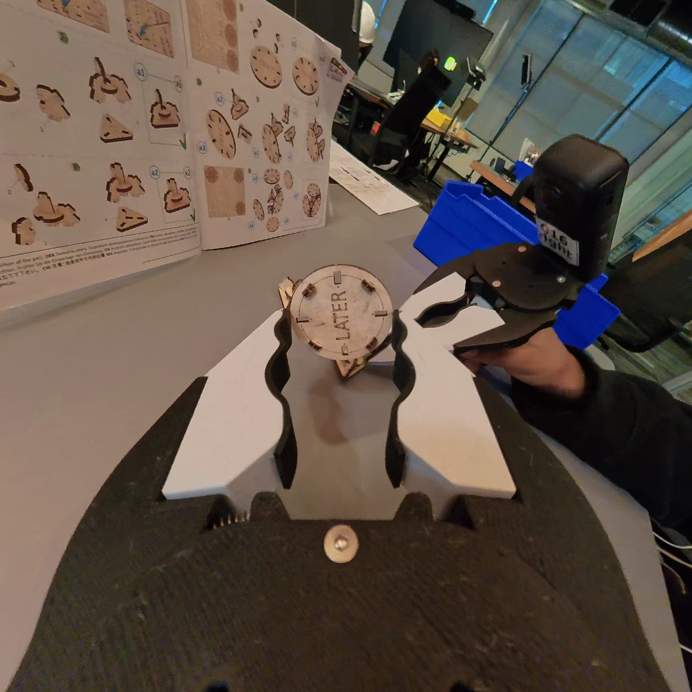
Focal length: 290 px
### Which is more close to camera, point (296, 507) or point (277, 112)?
point (296, 507)

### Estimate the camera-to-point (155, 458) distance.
0.068m

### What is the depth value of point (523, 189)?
1.334m

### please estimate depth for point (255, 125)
0.241m

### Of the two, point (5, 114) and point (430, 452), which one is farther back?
point (5, 114)

